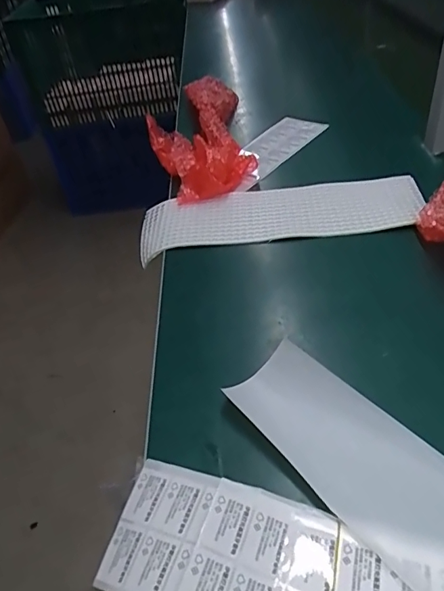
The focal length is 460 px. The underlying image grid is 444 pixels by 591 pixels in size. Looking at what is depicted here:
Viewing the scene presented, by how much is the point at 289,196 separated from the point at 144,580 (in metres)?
0.495

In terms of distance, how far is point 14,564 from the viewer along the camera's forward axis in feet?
3.285

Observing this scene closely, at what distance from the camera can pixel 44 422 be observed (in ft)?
5.071

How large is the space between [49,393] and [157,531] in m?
1.319

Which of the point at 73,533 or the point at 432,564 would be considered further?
the point at 73,533

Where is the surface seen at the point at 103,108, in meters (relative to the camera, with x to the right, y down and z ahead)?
(-0.441, -0.699, 1.726)

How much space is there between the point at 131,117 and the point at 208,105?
1151 mm

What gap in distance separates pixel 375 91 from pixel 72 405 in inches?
51.79

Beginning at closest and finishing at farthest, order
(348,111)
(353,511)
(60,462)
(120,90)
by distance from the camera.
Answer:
1. (353,511)
2. (348,111)
3. (60,462)
4. (120,90)

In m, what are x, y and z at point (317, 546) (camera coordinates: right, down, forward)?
(0.066, 0.173, 0.317)

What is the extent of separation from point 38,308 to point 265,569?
153.2 cm

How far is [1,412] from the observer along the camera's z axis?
1487mm

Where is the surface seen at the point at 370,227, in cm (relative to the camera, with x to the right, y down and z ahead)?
(18.6, -8.5, 57.8)

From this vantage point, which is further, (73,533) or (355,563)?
(73,533)

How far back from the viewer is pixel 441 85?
64.1 centimetres

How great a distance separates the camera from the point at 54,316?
166.9 cm

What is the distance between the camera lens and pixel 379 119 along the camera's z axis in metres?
0.755

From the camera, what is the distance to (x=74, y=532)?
103.0cm

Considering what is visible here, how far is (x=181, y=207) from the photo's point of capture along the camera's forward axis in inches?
26.36

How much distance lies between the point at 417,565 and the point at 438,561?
14 millimetres

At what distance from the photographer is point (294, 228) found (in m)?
0.591

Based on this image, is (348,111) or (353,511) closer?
(353,511)

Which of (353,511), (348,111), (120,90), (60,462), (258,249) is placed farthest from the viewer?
(120,90)
